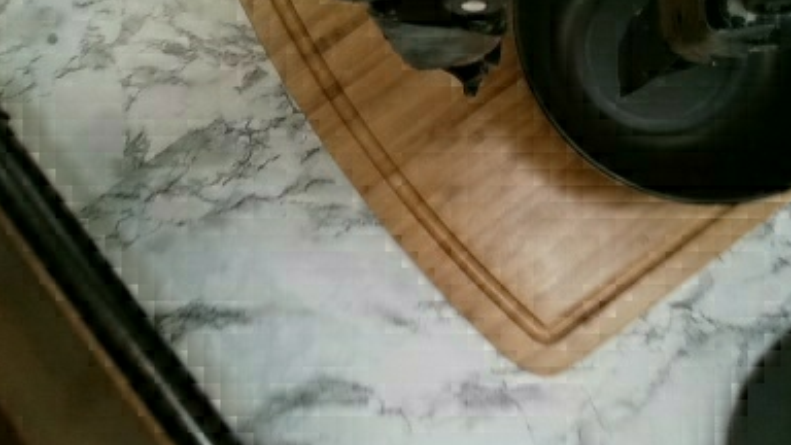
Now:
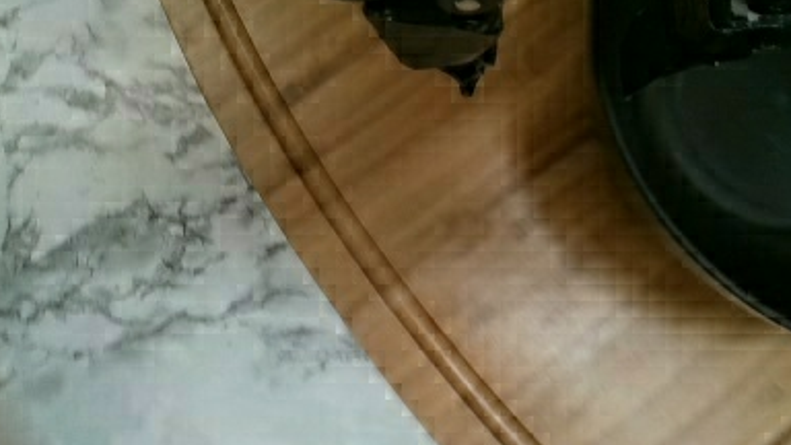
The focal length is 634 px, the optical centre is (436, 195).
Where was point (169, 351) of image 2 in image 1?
[244, 220]
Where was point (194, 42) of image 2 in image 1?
[256, 8]
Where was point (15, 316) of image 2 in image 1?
[136, 198]
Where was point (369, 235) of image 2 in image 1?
[377, 140]
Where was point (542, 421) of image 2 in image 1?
[491, 259]
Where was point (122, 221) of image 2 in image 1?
[207, 133]
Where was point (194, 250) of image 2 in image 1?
[258, 153]
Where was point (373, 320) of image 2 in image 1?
[381, 196]
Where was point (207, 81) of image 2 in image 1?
[264, 36]
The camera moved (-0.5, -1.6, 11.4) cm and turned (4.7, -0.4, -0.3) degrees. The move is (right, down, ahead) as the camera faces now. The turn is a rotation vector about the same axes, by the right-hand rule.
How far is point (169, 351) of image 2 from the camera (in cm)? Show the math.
Match in image 1: (244, 220)
Lens distortion: small
With the camera's turn undone = (244, 220) rotated by (-4.7, 0.4, 0.3) degrees = (247, 271)
Disparity in y = 271 - 351 = -80 px
Pixels from centre = 271 - 195 = 76 px
Depth = (focal length * move down - pixels from centre * move ahead) / disparity = (634 * (-1.6) - 76 * 11.4) / (-80) = (-1014.4 - 866.4) / (-80) = -1880.8 / (-80) = 23.5 cm
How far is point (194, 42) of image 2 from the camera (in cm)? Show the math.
Match in image 1: (256, 8)
Lens distortion: small
With the camera's turn undone = (256, 8) rotated by (-4.7, 0.4, 0.3) degrees = (265, 63)
Disparity in x = 265 - 194 = 71 px
Pixels from centre = 265 - 436 = -171 px
Depth = (focal length * move right - pixels from centre * move ahead) / disparity = (634 * (-0.5) - (-171) * 11.4) / 71 = (-317 - (-1949.4)) / 71 = 1632.4 / 71 = 23.0 cm
